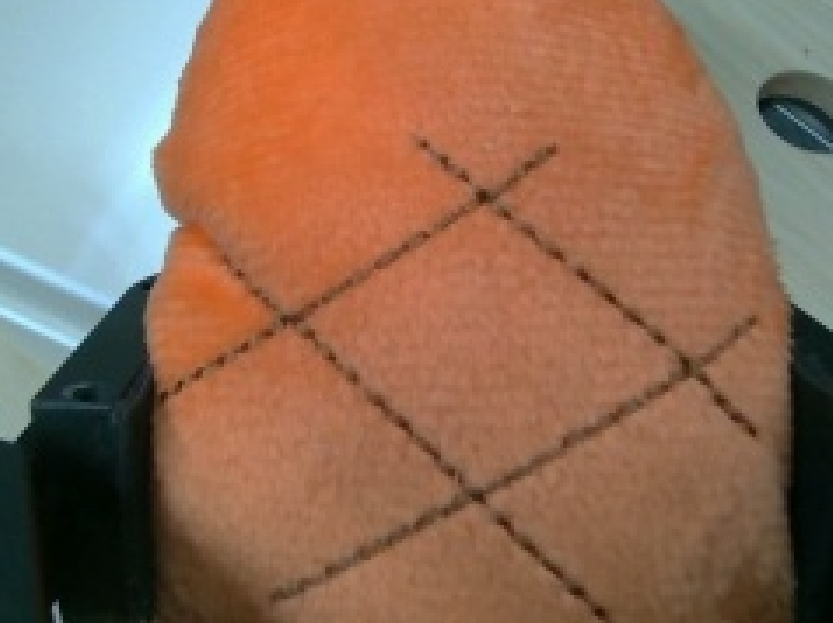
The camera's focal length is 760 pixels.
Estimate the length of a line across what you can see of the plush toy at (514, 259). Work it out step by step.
Actual size ≈ 5.9 cm
Opposite edges: (169, 259), (775, 259)
Size in pixels = 775 - 169 = 606 px
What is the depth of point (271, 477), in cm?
6.7
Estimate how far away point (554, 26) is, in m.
0.070
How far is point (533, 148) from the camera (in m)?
0.068
